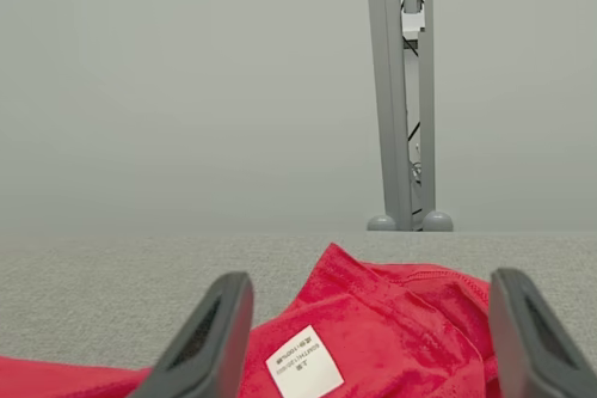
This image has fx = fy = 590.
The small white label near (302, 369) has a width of 2.5 cm.
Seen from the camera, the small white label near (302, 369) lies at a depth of 24.6 cm.
